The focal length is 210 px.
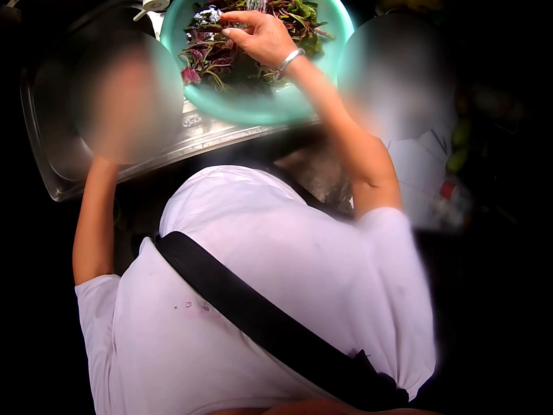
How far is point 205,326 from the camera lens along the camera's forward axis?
122mm

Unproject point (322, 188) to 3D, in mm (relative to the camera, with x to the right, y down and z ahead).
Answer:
(146, -60, 658)

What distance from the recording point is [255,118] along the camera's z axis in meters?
0.36

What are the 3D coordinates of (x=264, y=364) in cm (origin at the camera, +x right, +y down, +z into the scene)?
(-0.5, 9.9, 10.8)

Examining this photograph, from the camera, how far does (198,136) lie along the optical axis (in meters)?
0.36

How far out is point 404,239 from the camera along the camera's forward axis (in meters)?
0.20

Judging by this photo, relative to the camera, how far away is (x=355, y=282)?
16.0 centimetres

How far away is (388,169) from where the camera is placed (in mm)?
266

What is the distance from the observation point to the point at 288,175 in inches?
35.22

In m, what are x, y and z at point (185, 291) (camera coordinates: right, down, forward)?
(-0.066, 0.063, 0.138)

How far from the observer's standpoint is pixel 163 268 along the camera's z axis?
15.4 centimetres

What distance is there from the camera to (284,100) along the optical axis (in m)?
0.39
